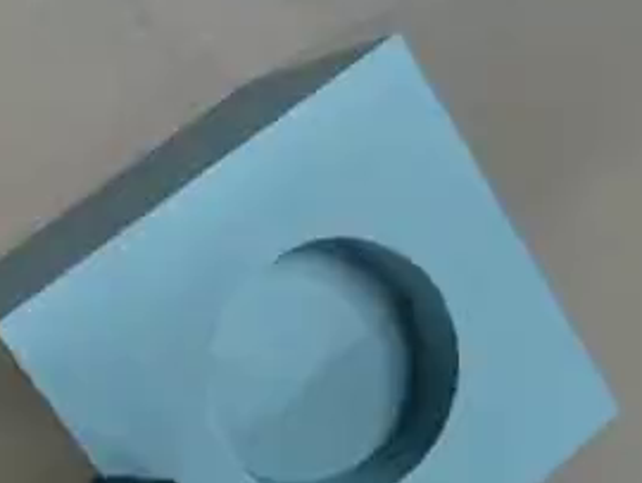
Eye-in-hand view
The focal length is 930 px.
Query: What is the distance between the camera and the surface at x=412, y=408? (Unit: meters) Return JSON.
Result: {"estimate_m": 0.189}
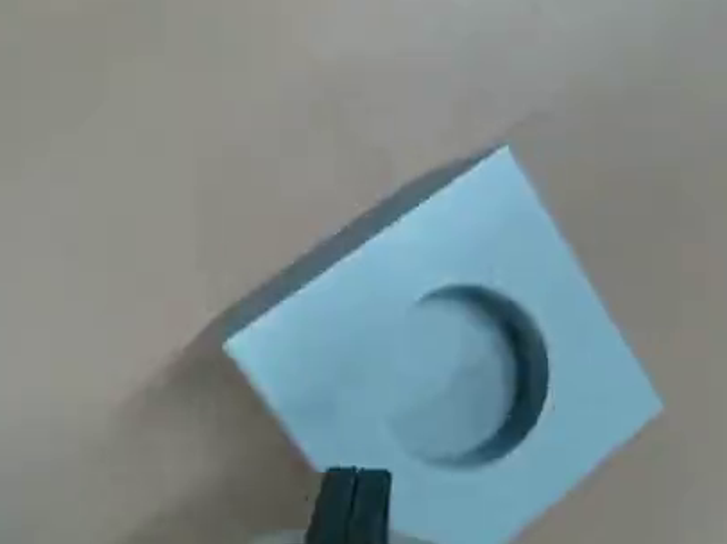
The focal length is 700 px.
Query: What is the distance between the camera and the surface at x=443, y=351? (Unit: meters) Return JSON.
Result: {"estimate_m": 0.195}
